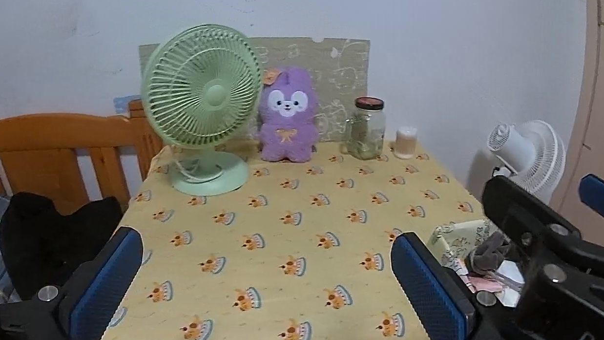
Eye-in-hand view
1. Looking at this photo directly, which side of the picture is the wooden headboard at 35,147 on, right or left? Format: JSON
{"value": "left"}
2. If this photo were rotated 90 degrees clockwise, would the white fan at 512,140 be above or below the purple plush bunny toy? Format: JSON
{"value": "below"}
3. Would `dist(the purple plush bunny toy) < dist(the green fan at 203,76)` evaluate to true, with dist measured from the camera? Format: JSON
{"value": "no"}
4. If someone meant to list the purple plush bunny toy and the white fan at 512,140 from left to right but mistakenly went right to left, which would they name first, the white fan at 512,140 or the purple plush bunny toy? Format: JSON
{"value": "the white fan"}
